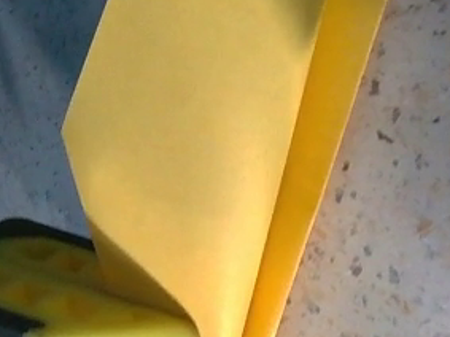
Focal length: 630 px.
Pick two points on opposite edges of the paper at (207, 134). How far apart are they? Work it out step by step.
Physical span ~ 5.7 cm
Edges: (75, 90), (326, 174)
Span in pixels = sqrt((326 - 75)**2 + (174 - 90)**2) = 265 px
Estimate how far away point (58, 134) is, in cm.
24.8
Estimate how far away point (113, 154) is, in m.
0.134
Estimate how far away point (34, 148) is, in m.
0.270
